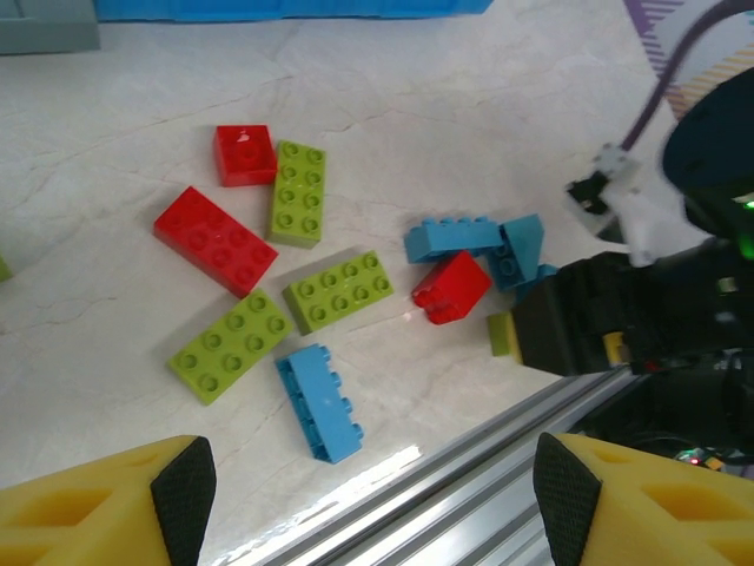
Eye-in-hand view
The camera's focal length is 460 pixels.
<question>Suppose another picture is butted against this photo's left edge. Is the red block seen at <224, 248> nearer that shared border than the opposite edge?</question>
<answer>Yes.</answer>
<question>Suppose the red plastic brick seen at <244, 153> gets bumped rightward in the photo. Does that move it toward the centre?</question>
<answer>Yes.</answer>
